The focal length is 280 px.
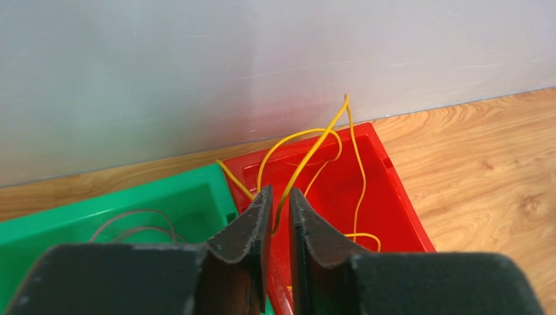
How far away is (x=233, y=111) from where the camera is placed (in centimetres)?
20.3

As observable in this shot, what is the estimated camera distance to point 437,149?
339 millimetres

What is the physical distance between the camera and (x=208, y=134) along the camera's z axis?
0.226 meters

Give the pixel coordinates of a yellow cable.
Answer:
(308, 154)

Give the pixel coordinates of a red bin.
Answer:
(387,197)

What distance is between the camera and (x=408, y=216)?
200mm

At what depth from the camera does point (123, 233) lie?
20.4 cm

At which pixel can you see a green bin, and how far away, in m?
(164, 197), 0.159 m

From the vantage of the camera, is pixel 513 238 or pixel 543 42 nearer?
pixel 543 42

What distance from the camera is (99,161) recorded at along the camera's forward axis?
0.209 m

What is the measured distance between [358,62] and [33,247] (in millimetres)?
214

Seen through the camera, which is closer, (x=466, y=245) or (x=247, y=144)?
(x=247, y=144)

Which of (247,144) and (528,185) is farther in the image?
(528,185)

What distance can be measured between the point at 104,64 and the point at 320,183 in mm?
192

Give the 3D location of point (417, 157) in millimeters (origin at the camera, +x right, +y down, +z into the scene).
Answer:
(154, -3, 325)

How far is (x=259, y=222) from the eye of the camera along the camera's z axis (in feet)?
0.315

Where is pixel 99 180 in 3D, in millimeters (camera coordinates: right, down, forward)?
(-144, 16, 220)

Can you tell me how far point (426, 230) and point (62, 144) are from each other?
32.1 cm

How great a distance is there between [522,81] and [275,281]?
0.432 m

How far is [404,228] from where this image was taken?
0.204 meters
